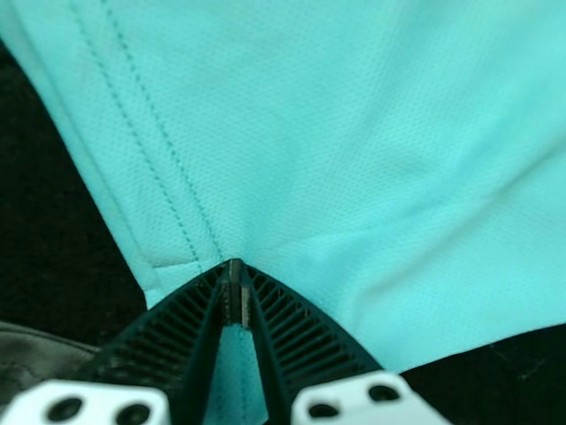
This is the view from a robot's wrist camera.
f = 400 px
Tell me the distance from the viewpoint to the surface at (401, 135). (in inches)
5.0 in
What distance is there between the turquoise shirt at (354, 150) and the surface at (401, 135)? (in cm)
1.5 cm
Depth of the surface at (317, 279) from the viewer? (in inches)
5.2 in
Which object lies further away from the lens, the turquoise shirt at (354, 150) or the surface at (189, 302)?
The turquoise shirt at (354, 150)
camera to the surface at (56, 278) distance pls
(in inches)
5.2 in
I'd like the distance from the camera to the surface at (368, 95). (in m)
0.123 m
